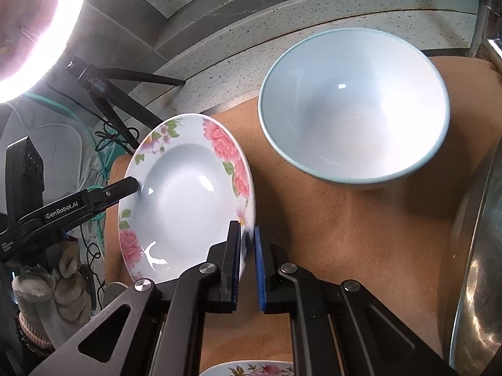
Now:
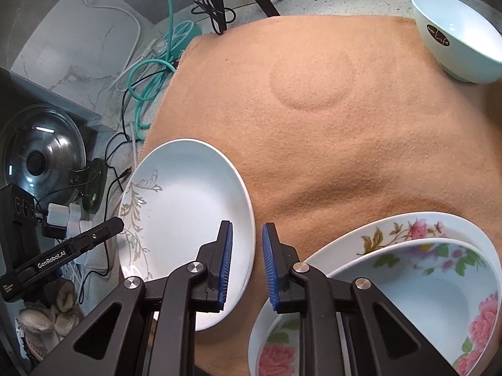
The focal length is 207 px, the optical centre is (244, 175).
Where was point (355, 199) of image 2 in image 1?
[236, 331]
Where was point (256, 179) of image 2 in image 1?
hidden
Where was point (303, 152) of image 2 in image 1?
hidden
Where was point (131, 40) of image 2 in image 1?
[76, 152]
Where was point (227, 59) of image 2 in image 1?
hidden
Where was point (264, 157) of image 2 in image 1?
hidden
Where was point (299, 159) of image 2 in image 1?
hidden
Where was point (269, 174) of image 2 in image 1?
hidden
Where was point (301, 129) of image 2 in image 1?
hidden
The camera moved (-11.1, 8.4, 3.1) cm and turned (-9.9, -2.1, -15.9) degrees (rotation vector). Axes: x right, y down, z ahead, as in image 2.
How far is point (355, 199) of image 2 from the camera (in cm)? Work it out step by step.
Same point in image 1: (236, 331)
Lens distortion: too large to triangulate
Estimated depth ≈ 12.9 cm
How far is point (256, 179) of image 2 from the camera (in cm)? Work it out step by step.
Same point in image 1: hidden, so can't triangulate
Estimated depth ≈ 16.9 cm
